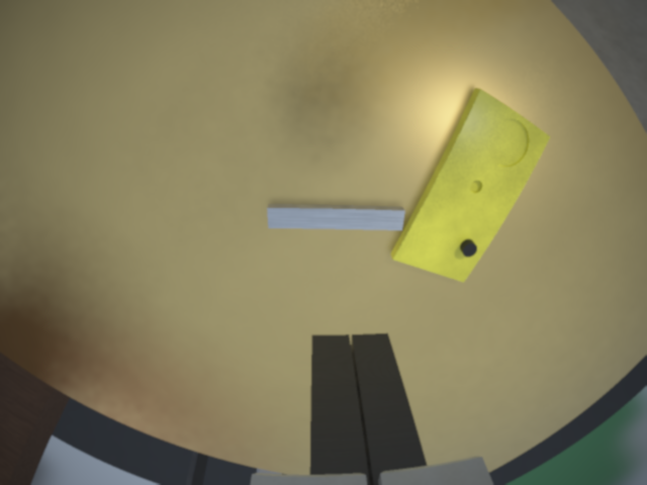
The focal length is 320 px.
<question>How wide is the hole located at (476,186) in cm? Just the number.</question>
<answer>1.2</answer>
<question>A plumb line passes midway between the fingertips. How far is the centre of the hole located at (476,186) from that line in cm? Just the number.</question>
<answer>12.6</answer>
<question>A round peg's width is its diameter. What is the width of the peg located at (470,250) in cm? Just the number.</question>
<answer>1.5</answer>
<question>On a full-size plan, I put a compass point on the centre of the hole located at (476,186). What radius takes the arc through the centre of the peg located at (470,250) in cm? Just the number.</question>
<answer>6.0</answer>
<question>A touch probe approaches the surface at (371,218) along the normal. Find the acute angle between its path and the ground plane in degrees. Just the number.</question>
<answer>90</answer>
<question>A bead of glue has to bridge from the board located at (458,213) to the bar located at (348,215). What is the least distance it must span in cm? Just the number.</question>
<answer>0.5</answer>
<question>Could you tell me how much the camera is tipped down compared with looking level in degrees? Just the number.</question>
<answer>59</answer>
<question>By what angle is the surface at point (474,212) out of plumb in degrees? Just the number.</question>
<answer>90</answer>
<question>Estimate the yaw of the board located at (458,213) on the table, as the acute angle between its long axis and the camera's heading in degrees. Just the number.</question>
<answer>21</answer>
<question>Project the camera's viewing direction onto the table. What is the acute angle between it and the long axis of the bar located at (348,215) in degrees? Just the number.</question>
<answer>88</answer>
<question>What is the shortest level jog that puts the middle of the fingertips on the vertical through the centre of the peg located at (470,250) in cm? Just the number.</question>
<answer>14.5</answer>
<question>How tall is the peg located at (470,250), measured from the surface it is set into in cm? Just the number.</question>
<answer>0.8</answer>
